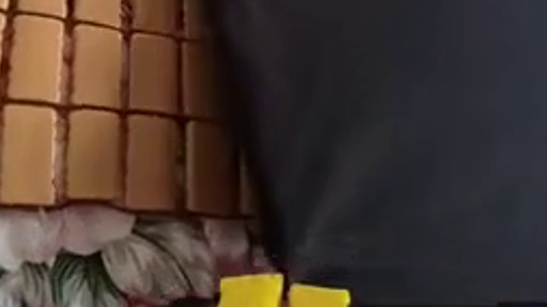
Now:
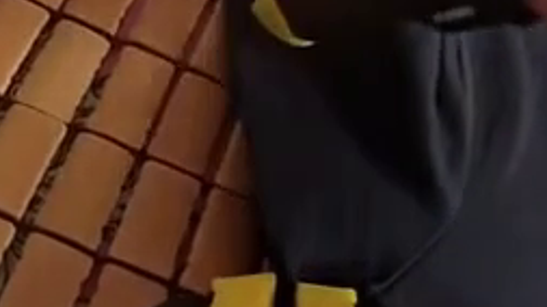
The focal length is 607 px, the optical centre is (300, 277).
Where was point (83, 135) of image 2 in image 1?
out of view
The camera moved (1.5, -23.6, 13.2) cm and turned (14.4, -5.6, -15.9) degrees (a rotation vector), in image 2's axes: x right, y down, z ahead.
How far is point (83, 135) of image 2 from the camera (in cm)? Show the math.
In image 1: out of view, so can't triangulate
Depth by eye: about 16.9 cm
